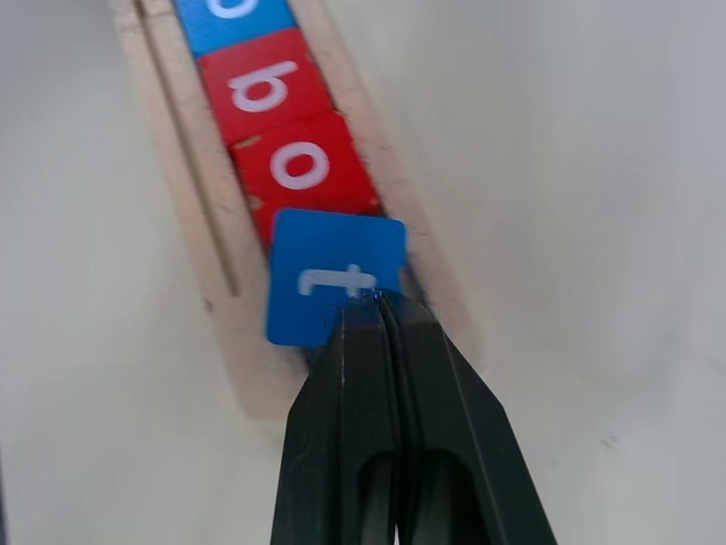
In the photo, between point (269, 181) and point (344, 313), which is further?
point (269, 181)

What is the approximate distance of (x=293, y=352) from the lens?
0.343 ft

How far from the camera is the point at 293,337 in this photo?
0.324 feet

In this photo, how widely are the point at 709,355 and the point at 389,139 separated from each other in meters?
0.10

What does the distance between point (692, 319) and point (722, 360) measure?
0.037ft

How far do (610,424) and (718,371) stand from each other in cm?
3.0

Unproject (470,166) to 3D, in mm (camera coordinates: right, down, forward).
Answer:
(32, -30, 126)

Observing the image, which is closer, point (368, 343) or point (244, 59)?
point (368, 343)

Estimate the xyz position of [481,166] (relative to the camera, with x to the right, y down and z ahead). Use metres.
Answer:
(0.035, -0.030, 0.126)

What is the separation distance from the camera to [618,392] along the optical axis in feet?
0.36

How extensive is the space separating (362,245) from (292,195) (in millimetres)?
24

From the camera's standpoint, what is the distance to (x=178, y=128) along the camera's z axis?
4.92 inches

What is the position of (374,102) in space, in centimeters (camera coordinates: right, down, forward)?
(0.5, -4.8, 12.7)

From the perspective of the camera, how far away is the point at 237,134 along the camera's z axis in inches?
4.69

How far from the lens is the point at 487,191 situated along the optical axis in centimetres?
12.4

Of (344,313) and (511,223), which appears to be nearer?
(344,313)

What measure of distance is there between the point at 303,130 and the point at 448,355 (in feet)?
0.25

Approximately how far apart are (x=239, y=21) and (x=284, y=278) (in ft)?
0.27

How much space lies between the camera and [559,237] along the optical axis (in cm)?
12.0

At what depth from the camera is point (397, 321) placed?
0.08 meters

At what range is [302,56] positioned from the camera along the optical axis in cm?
12.5
